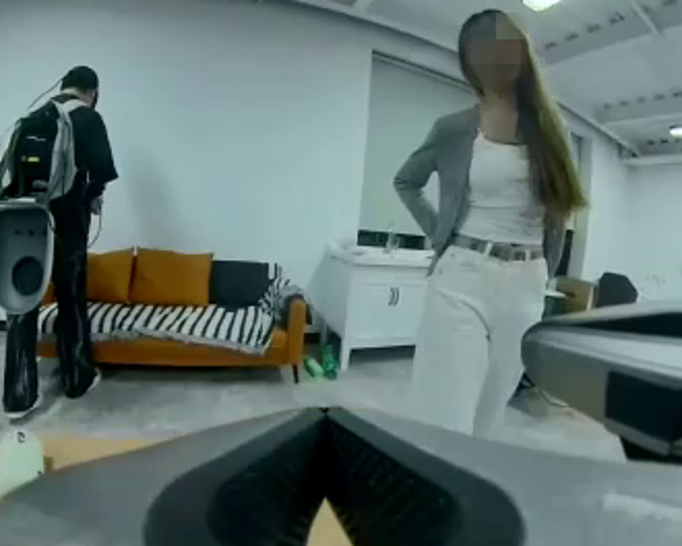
1. depth from camera for the spot at pixel (538, 21)
I need it in feet.
6.1 feet
2. What's the depth to the orange sofa at (170, 292) in feet?
5.8 feet
3. which one closer to camera, the spot at pixel (145, 389) or the person at (484, 253)?
the person at (484, 253)
4. Find the depth of the spot at pixel (89, 36). I need it in feet.
4.7 feet
5. Compared to the spot at pixel (455, 180), how much farther from the lens is the spot at pixel (277, 247) in feet?
4.6 feet
